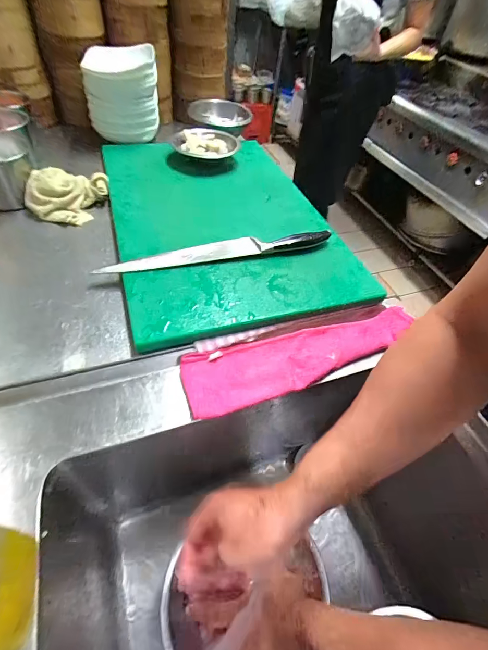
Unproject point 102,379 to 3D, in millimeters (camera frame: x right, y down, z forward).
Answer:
(-173, 67, 390)

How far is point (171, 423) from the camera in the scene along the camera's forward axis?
1.209 ft

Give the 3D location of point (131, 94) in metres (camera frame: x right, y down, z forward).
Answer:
(-0.244, -0.501, 0.690)

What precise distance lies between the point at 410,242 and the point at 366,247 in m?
0.24

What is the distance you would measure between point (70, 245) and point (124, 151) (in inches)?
12.26

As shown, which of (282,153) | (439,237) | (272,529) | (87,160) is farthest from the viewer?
(282,153)

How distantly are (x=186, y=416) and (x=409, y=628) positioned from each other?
0.28 m

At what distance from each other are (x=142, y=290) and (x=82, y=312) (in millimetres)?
85

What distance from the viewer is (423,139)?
1.49 metres

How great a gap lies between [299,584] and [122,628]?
10.58 inches

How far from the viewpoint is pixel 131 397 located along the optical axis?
0.38m

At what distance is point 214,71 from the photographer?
90.5 centimetres

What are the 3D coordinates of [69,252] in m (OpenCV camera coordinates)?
(-0.280, -0.116, 0.511)

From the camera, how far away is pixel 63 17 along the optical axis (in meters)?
0.69

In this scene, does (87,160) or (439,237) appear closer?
(87,160)

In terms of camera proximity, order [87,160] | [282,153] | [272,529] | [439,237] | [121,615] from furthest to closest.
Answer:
[282,153] > [439,237] > [87,160] > [121,615] > [272,529]

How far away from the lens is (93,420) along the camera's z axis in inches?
14.19

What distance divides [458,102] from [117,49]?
64.47 inches

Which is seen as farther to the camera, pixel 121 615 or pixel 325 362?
pixel 121 615

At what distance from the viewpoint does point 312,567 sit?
1.576ft

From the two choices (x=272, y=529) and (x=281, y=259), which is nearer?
(x=272, y=529)

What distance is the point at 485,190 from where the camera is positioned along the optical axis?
4.062 ft

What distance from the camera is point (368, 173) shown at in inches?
74.62
